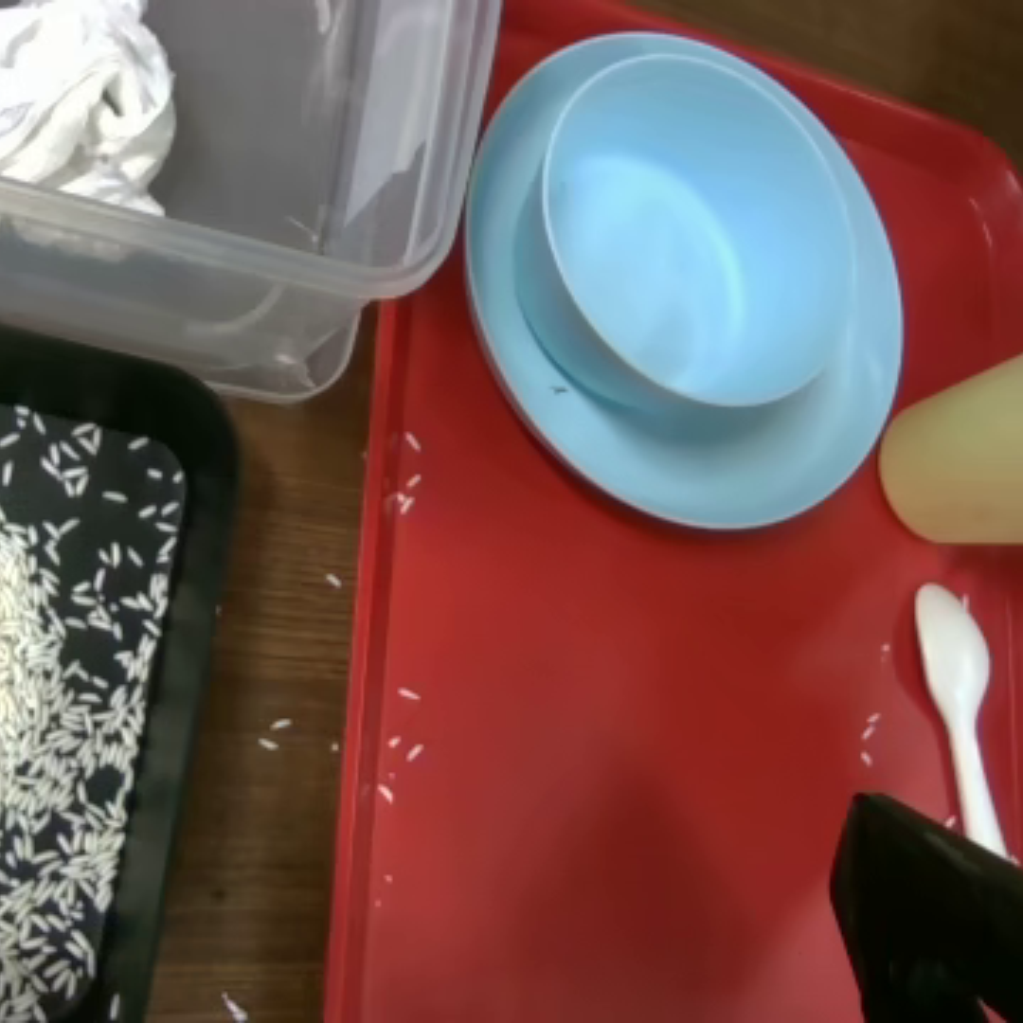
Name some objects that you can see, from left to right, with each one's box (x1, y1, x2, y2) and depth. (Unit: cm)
1. light blue plate: [466, 34, 904, 529], 33.5 cm
2. light blue bowl: [514, 54, 858, 412], 34.9 cm
3. white plastic spoon: [915, 583, 1009, 858], 35.6 cm

